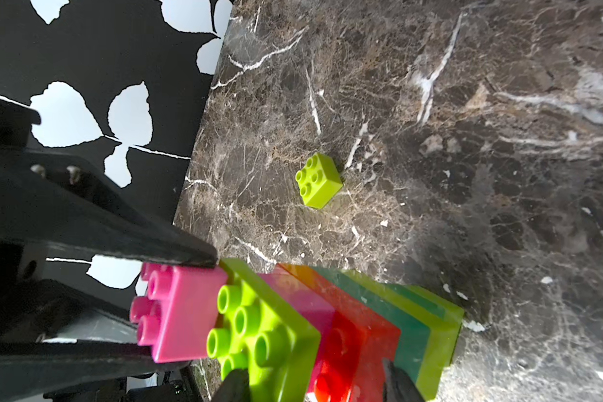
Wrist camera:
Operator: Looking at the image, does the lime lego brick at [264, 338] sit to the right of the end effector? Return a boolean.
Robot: False
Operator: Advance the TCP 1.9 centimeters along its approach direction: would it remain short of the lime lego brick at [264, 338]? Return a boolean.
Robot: False
